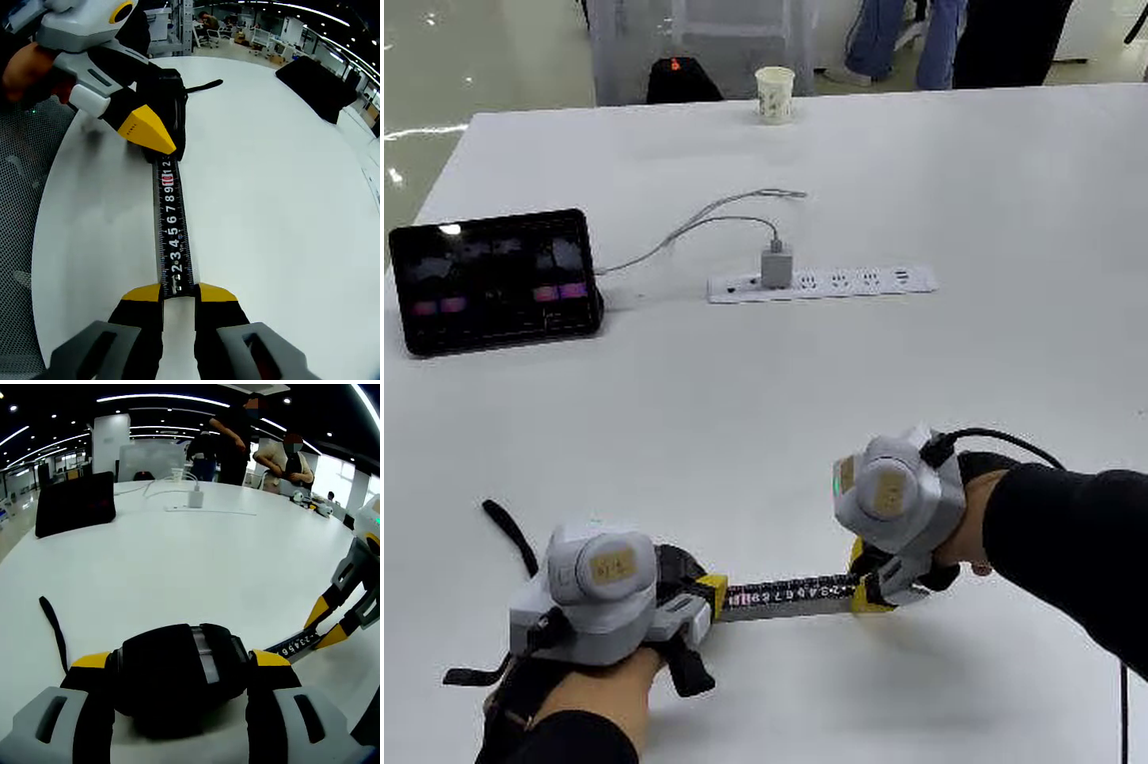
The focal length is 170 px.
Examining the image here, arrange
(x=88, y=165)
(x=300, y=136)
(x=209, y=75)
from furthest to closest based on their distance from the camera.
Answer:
1. (x=209, y=75)
2. (x=300, y=136)
3. (x=88, y=165)

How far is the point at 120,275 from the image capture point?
119 mm

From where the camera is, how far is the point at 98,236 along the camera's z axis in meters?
0.134

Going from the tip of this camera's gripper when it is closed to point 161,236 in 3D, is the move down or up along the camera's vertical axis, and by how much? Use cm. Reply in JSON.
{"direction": "up", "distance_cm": 3.6}

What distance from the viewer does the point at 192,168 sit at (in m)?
0.174

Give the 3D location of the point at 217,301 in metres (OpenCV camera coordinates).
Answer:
(0.017, 0.061, 0.078)

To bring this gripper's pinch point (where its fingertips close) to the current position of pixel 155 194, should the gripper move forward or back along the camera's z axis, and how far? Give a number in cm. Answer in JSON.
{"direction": "forward", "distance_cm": 3.1}

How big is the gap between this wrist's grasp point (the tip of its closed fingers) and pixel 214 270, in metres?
0.026

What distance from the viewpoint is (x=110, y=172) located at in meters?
0.167

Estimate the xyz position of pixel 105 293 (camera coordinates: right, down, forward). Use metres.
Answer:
(-0.071, 0.088, 0.110)

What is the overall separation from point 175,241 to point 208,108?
19.6 cm

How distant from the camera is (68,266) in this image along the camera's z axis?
4.58 inches

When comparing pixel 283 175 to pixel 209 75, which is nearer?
pixel 283 175

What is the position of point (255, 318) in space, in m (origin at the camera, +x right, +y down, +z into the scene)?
(0.060, 0.111, 0.107)

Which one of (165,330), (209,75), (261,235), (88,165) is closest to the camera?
(165,330)

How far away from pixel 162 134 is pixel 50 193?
15.2 centimetres

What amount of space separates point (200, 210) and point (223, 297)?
0.277 feet

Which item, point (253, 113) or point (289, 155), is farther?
point (253, 113)

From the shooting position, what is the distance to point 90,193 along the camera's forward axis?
0.155m

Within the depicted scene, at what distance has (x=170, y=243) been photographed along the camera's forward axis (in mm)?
114

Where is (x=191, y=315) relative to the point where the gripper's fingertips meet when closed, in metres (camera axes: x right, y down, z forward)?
(0.006, 0.031, -0.013)

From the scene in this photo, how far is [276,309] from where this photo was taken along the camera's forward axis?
11.0cm

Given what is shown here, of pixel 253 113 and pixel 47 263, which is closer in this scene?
pixel 47 263

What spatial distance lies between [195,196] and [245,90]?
0.247 m

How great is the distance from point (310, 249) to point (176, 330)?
0.155 metres

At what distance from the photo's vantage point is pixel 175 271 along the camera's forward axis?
105 mm

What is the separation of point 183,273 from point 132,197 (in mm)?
87
